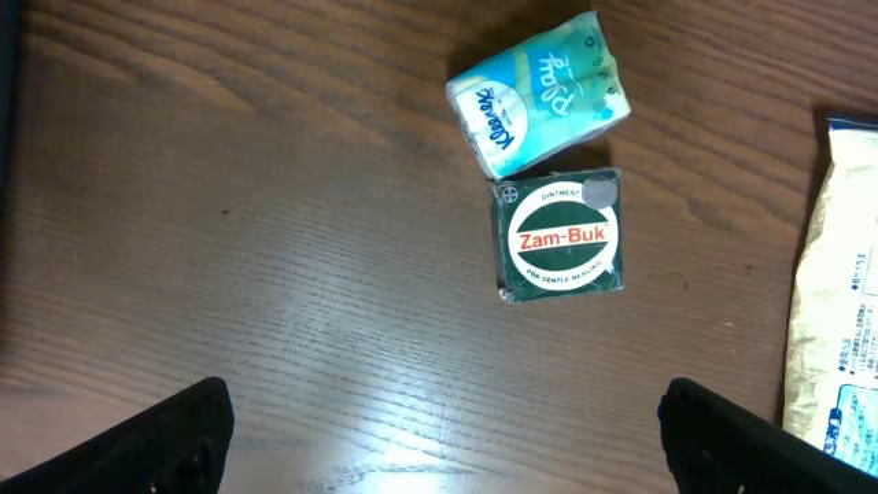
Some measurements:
Input: Please say distance from gripper finger tip until the green Zam-Buk box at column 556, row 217. (Unit: inches) No need to be exact. Leave out the unit.
Output: 6
Input: Please say distance from gripper finger tip until the teal tissue pack. (Unit: inches) No need to be exact. Leave out the unit.
Output: 6
